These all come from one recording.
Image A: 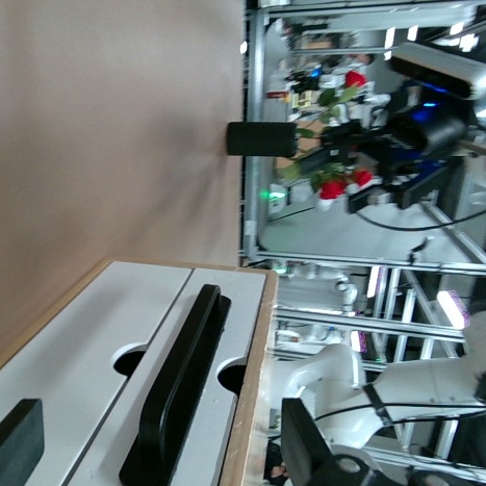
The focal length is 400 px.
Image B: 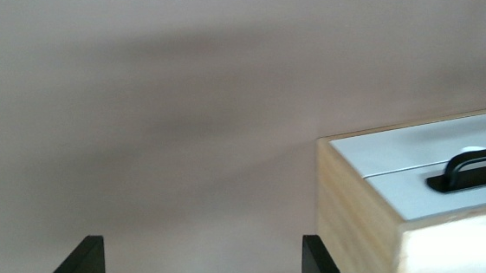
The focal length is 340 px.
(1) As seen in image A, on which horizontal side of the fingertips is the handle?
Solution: left
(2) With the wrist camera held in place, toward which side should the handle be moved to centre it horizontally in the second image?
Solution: left
